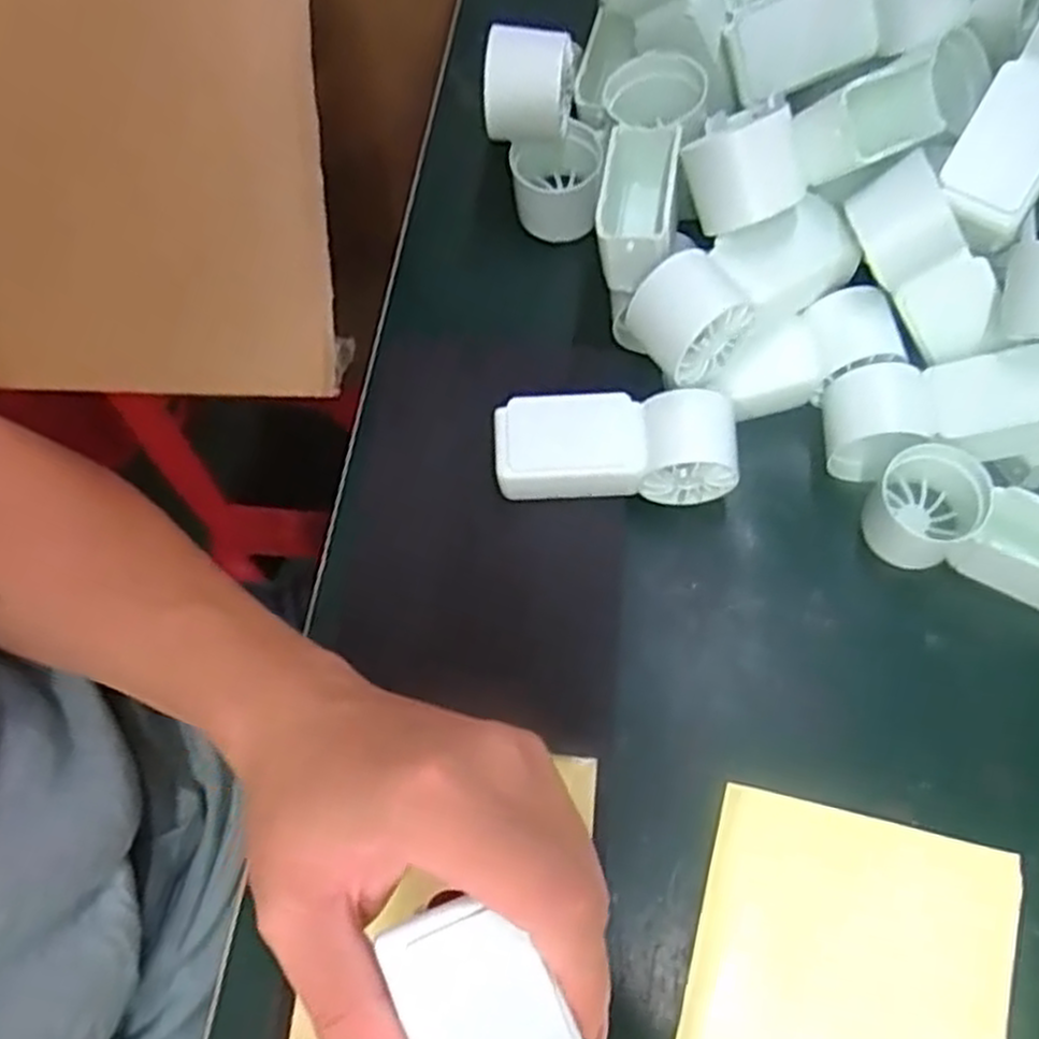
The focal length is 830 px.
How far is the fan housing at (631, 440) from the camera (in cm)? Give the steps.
Endpoints: (493, 448), (736, 448)
Actual size: about 9.7 cm
Size in the image = 736 - 493 = 243 px
Depth = focal length * actual size / size in the image = 830 * 9.7 / 243 = 33.1 cm
